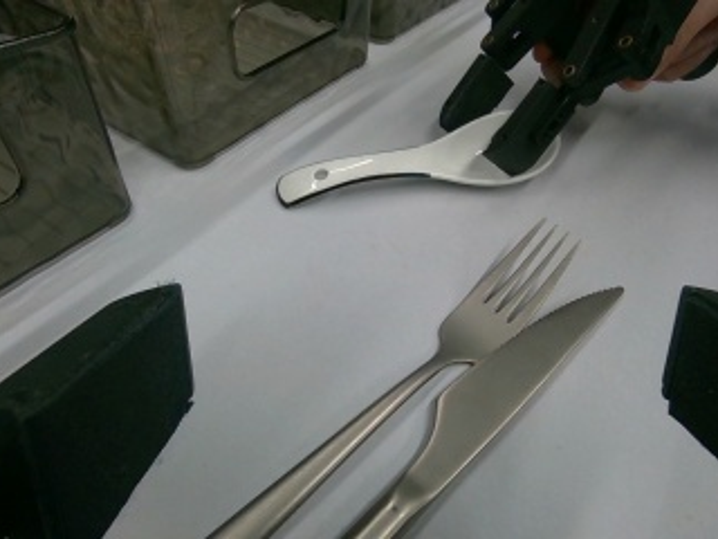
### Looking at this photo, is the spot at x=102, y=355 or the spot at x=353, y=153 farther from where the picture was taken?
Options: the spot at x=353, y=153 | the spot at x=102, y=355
the spot at x=353, y=153

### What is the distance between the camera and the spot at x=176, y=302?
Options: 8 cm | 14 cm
8 cm

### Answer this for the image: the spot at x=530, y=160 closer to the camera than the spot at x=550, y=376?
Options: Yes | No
No

